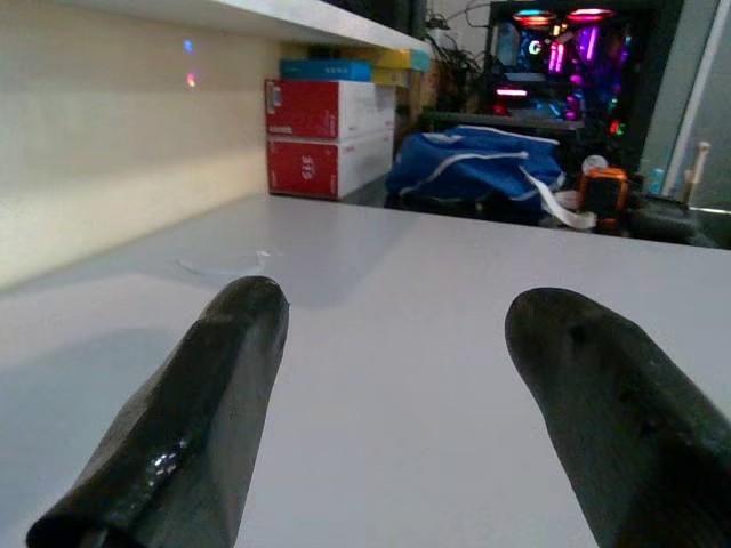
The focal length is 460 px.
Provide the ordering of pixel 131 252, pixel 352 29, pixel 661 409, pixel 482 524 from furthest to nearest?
pixel 352 29 → pixel 131 252 → pixel 482 524 → pixel 661 409

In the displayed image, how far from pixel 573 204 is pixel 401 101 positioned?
1.806ft

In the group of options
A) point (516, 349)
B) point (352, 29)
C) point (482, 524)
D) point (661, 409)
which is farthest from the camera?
point (352, 29)

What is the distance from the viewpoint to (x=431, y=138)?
854mm

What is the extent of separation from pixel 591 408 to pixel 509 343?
33 millimetres

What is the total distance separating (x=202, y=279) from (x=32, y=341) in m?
0.158

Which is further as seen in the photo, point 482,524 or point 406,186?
point 406,186

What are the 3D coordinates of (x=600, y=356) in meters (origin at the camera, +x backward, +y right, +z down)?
(-0.073, 0.037, 0.014)

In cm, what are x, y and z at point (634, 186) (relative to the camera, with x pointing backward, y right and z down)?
(-81.4, 47.7, -14.5)

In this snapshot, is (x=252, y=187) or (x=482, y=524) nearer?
(x=482, y=524)

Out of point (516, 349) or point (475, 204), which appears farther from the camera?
point (475, 204)

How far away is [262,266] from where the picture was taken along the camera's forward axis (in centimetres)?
51.8

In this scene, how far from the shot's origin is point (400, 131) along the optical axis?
1154 millimetres

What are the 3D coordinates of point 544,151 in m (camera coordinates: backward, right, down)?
(-0.845, 0.328, -0.215)

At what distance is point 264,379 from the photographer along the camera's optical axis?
0.087m

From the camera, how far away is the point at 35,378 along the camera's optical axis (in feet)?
1.053

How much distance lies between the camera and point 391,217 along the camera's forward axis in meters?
0.738

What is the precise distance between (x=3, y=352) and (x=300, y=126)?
2.000 ft

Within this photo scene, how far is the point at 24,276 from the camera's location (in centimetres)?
47.9

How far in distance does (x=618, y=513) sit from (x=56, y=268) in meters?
0.575

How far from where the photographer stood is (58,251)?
0.510 meters

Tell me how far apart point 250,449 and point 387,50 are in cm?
94.9

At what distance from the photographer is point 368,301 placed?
1.456ft
